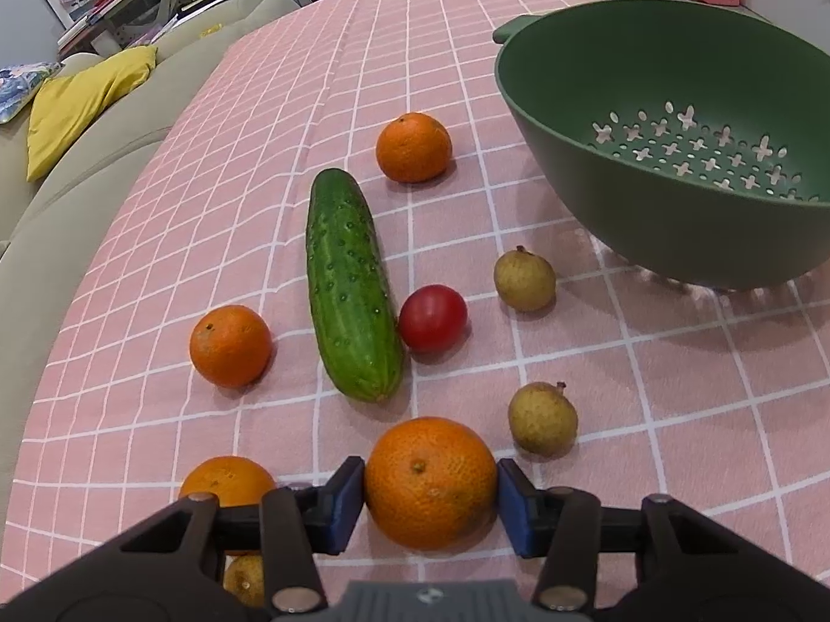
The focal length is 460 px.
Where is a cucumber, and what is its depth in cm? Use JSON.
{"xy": [362, 350], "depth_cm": 17.8}
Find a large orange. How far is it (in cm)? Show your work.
Position in the image: (429, 476)
Endpoints: (430, 417), (430, 549)
Apparent size = 549 − 417 = 132 px
Real size ≈ 4.3 cm
Distance = focal length × real size / apparent size = 460 × 4.3 / 132 = 15.0 cm
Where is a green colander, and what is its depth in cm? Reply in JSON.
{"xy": [712, 146], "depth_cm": 22.1}
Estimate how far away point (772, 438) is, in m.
0.14
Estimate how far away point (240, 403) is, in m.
0.22
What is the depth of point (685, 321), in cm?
17.7
